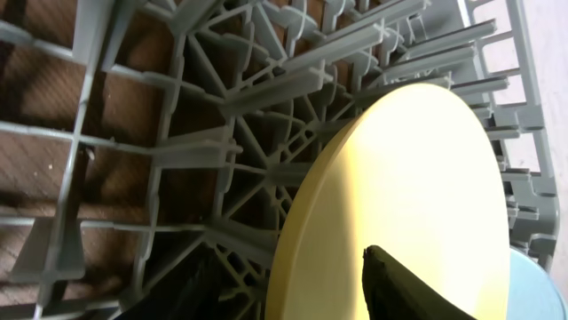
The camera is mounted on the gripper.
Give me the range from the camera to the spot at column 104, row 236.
0.145 meters.

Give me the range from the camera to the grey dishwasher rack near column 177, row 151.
0.117 meters.

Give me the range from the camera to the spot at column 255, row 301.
0.182 meters.

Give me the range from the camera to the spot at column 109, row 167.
0.148 meters.

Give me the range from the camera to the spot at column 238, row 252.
0.140 meters.

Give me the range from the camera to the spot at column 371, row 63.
0.250 meters.

